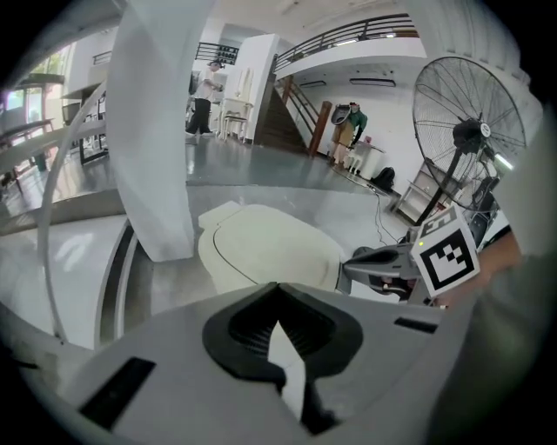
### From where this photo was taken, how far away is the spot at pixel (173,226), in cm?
roughly 44.0 cm

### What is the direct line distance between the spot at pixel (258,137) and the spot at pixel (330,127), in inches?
roughly 113.0 in

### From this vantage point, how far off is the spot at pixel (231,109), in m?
roughly 1.900 m

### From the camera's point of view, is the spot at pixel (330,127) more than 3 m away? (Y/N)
Y

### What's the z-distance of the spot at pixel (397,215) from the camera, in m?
roughly 2.233 m

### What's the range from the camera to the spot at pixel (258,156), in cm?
roughly 134.8 cm

